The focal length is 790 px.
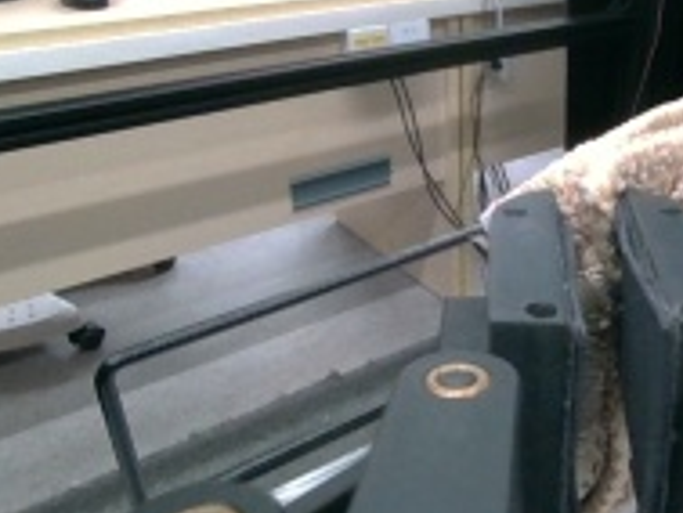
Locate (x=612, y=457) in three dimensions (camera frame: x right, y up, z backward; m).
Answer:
(0.033, -0.025, -0.093)

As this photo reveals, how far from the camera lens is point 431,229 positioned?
1744mm

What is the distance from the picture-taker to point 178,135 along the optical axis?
1.366m

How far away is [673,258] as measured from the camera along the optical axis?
0.272ft

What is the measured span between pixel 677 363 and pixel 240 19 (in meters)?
1.290

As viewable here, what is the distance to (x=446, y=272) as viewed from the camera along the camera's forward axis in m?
1.792

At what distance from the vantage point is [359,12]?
4.468 feet

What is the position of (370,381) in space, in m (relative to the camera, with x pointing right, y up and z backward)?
(0.064, -0.246, -1.593)

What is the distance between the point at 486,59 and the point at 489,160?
20.17 inches

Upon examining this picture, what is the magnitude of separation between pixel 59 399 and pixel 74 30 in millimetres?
756

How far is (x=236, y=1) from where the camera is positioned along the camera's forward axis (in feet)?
4.399

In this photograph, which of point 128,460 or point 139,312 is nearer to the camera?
point 128,460

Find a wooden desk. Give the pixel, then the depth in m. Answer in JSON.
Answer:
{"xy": [106, 34], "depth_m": 1.213}

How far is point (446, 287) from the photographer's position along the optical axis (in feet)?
5.885

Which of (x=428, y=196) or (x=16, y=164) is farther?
(x=428, y=196)

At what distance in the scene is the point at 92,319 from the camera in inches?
73.55

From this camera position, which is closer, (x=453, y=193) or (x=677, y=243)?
(x=677, y=243)

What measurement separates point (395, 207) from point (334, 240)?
0.304 metres
